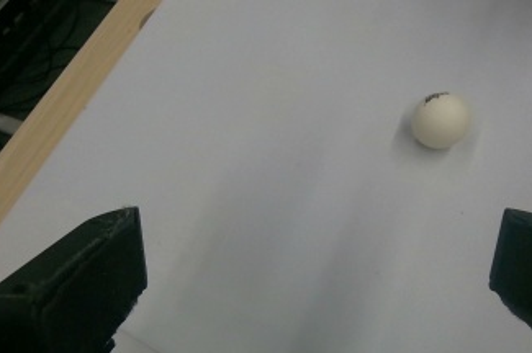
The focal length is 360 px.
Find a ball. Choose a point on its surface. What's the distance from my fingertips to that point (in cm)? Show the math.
Where the fingertips would meet: at (316, 219), depth ≈ 11.4 cm
Ball: at (441, 120), depth ≈ 24.1 cm
Ahead = object depth − fingertip depth = 24.1 − 11.4 = 12.7 cm
Right of the fingertips ≈ 9.6 cm
Down from the fingertips ≈ -5.9 cm
Total distance = √(ahead² + right² + down²) = √(12.7² + 9.6² + (-5.9)²) = 17.0 cm
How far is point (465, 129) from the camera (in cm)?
24.4
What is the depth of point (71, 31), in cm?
158.5
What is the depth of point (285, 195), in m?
0.283
